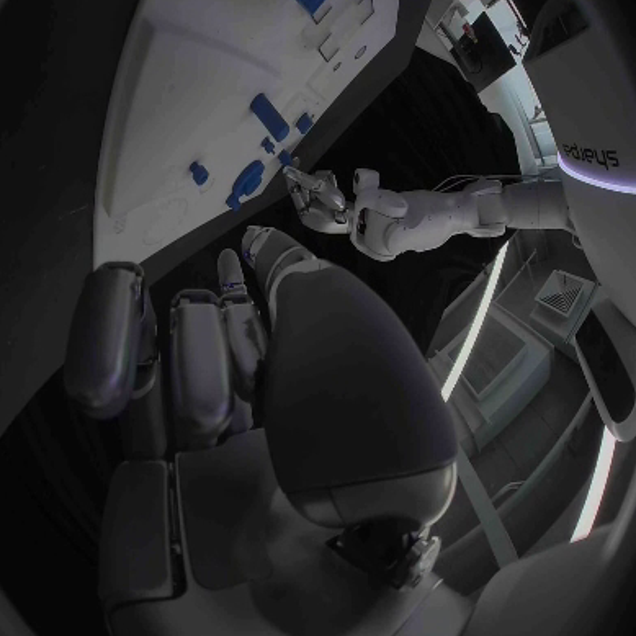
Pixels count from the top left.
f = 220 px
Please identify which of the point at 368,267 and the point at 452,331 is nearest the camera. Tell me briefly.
The point at 368,267 is closest.
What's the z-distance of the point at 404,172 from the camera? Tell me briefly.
Somewhere near 41.8 inches.
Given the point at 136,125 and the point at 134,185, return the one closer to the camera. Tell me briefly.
The point at 136,125, I think.
